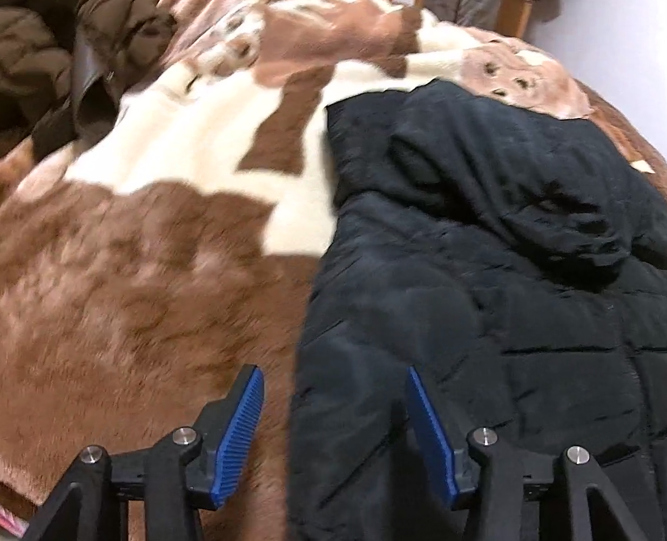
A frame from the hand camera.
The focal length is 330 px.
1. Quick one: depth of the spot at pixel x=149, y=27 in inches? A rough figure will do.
15in.
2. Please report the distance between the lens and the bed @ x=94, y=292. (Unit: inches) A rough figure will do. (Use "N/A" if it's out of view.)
8in.
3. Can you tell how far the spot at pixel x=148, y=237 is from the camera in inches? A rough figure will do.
10in.
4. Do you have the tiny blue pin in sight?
No.
